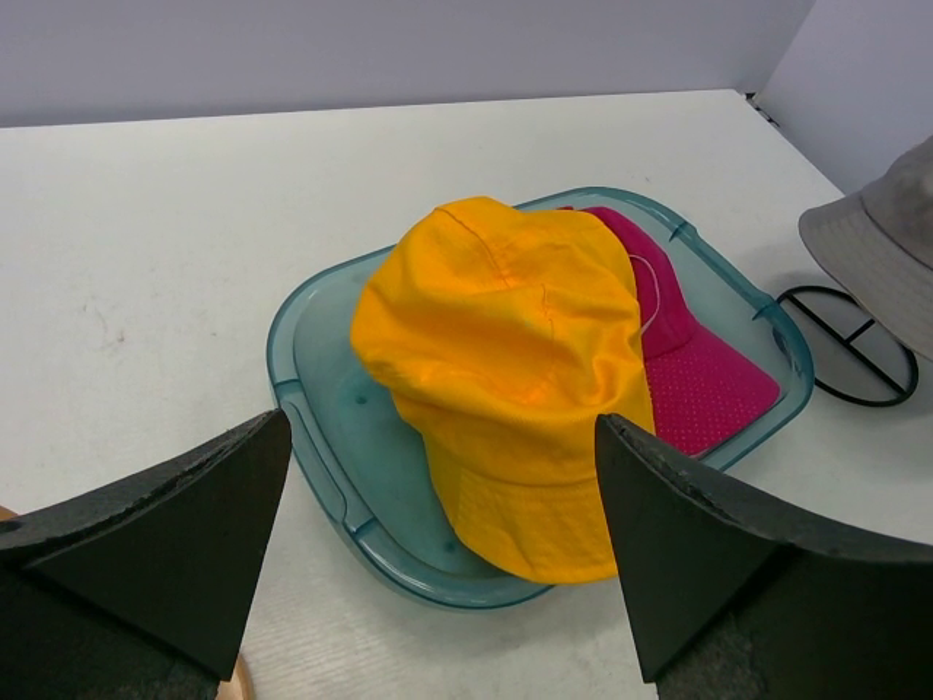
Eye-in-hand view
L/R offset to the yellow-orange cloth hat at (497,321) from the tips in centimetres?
Measured left/right from the fingertips, the yellow-orange cloth hat at (497,321) sits 2.1 cm to the right.
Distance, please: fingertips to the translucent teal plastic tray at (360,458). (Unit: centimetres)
The Euclidean distance from the gripper fingertips to the translucent teal plastic tray is 26.9 cm.
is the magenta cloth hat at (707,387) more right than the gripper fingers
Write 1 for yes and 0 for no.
1
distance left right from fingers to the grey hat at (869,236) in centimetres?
The left/right displacement of the grey hat at (869,236) relative to the tool tip is 30.1 cm to the right.
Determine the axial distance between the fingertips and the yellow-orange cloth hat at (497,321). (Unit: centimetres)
Along where the gripper points, the separation between its tips and the yellow-orange cloth hat at (497,321) is 12.3 cm.
